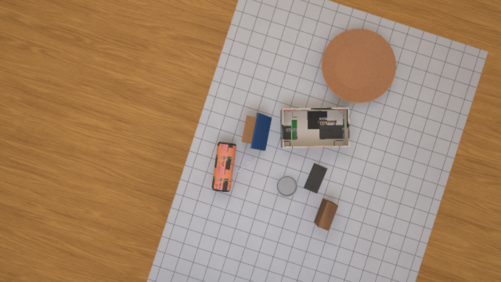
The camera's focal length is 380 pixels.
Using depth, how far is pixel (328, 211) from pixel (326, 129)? ~0.230 m
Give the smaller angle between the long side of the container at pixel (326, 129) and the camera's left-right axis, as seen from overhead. ~1 deg
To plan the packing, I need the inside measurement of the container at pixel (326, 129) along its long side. ~0.174 m
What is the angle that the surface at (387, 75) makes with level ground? ~29 deg
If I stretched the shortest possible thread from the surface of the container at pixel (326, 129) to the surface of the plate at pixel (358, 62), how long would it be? ~0.022 m
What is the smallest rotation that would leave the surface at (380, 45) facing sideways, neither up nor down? ~61 deg
